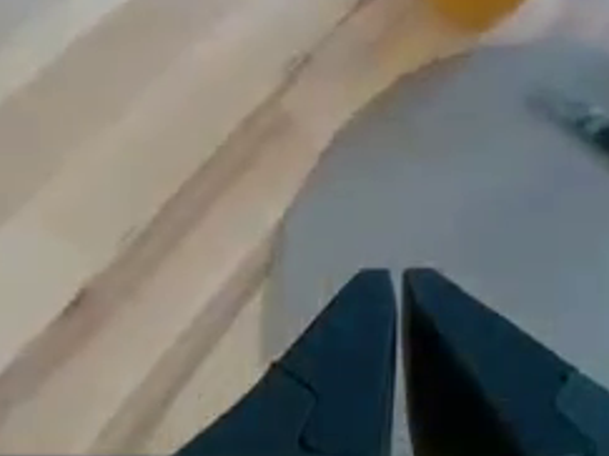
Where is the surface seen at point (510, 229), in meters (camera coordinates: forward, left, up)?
(0.399, -0.102, 0.000)

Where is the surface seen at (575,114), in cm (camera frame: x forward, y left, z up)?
(44.0, -14.9, 6.3)

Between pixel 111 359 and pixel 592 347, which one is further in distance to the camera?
pixel 592 347

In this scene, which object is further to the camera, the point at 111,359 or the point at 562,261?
the point at 562,261

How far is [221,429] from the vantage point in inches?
2.61

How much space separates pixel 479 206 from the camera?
1.314 ft

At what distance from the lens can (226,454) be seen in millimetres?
62

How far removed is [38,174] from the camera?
1.173 ft

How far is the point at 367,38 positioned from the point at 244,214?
0.128 meters

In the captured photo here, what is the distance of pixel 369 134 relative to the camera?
1.328 feet

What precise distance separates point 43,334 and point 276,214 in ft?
0.372

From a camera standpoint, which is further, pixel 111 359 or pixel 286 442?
pixel 111 359

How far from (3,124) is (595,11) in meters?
0.342

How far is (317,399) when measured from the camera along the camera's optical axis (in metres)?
0.070

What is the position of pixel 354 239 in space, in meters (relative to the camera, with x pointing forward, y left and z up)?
(0.378, -0.024, -0.005)

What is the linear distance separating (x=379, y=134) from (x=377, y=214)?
4.5 cm

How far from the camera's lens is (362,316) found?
0.089 m

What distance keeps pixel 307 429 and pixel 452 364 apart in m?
0.021

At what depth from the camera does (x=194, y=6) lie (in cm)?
41.4

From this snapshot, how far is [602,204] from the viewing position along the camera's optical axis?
419 millimetres

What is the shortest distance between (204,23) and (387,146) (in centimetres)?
11.3

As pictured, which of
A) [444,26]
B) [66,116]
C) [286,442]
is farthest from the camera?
[444,26]

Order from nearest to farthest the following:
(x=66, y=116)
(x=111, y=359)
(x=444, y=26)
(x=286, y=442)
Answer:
1. (x=286, y=442)
2. (x=111, y=359)
3. (x=66, y=116)
4. (x=444, y=26)
